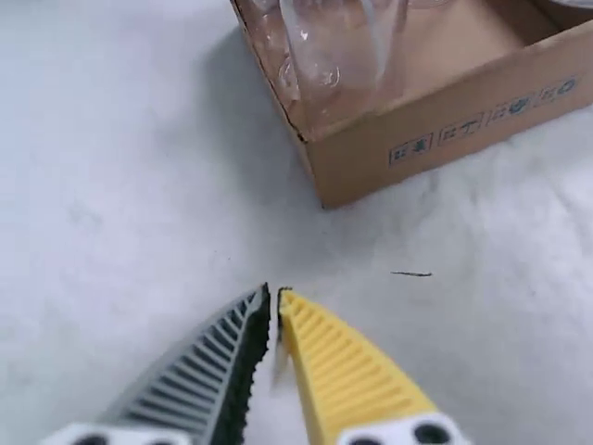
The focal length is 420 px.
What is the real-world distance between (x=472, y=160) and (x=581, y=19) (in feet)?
0.275

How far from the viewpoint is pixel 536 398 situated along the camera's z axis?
0.471ft

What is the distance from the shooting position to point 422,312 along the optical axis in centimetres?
16.4

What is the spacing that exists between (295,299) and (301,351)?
0.074 feet

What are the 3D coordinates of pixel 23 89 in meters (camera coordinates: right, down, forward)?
(-0.182, -0.089, 0.278)

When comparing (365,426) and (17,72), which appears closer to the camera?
(365,426)

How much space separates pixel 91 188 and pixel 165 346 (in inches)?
4.04

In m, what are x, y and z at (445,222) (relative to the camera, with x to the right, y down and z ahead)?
(0.064, 0.000, 0.181)

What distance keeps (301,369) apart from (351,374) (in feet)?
0.043

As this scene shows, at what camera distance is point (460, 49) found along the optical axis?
8.66 inches

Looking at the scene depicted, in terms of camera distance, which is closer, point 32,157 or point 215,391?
point 215,391

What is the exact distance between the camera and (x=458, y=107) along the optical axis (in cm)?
16.0

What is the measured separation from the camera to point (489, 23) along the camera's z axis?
22.3 centimetres

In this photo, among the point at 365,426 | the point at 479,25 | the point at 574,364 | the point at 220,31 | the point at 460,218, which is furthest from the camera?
the point at 220,31

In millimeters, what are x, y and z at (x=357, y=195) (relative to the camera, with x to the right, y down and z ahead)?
(27, -13, 191)

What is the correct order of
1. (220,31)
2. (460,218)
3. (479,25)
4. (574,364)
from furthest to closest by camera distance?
(220,31), (479,25), (460,218), (574,364)

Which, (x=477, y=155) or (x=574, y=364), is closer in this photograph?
(x=574, y=364)

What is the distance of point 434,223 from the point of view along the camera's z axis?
7.17 inches

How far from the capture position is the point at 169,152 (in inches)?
9.01

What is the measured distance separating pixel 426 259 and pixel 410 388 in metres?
0.093

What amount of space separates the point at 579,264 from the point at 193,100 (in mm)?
209

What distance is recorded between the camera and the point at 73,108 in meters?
0.260

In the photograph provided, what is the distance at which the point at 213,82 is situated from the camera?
9.84 inches
